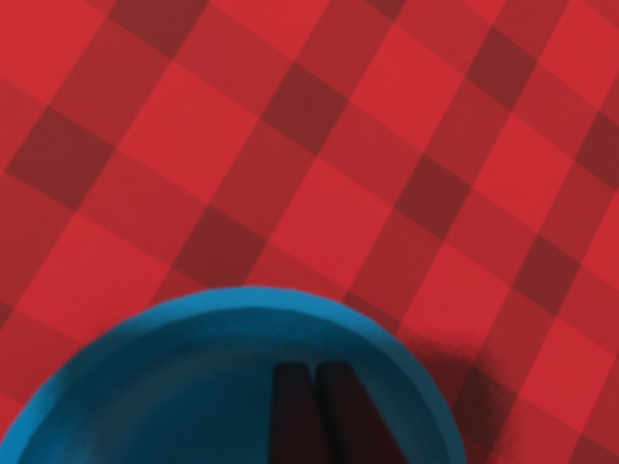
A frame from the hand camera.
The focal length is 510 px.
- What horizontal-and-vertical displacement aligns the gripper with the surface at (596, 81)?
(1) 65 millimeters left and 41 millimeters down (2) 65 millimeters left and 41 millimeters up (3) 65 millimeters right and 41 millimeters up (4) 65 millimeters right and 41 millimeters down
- (3) 65 millimeters right and 41 millimeters up
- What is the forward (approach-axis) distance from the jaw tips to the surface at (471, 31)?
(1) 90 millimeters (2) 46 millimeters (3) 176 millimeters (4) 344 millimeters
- (2) 46 millimeters
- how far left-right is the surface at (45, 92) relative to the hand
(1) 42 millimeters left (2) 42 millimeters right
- (1) 42 millimeters left
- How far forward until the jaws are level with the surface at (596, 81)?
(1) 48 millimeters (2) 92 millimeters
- (1) 48 millimeters
